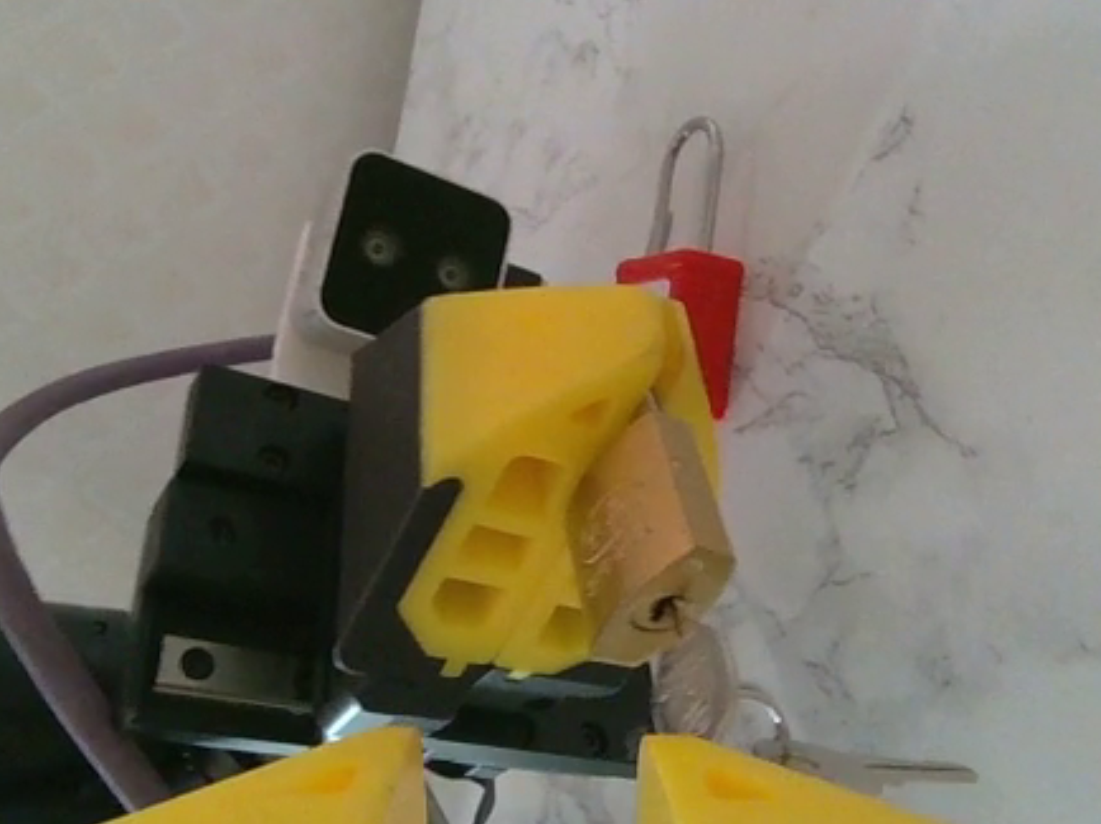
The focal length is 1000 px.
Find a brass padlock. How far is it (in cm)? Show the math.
Pixel: (653, 551)
Opposite edges: (628, 426), (670, 645)
Size in pixels = sqrt((670 - 628)^2 + (645 - 426)^2) = 223 px
Physical size ≈ 2.9 cm
Depth = focal length * physical size / size in pixels = 1000 * 2.9 / 223 = 13.0 cm
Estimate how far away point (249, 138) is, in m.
0.68
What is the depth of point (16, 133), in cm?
63.0
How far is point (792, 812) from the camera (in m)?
0.07
